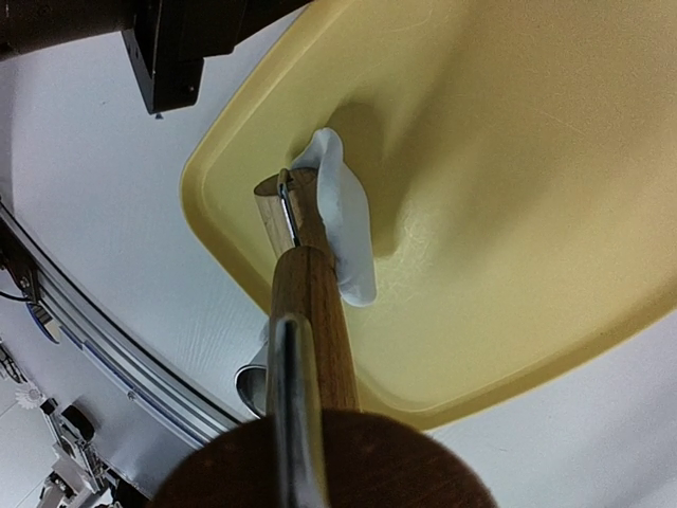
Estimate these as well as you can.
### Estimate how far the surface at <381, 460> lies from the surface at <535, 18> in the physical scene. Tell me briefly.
About 6.5in, straight-line.

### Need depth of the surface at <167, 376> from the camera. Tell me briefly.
Roughly 12.4in from the viewpoint.

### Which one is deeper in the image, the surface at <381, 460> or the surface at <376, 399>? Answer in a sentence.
I'd go with the surface at <376, 399>.

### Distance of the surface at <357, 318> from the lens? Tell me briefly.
Around 8.2in.

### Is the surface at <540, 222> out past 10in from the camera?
Nope

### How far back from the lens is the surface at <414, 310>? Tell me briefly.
Estimated at 7.6in.

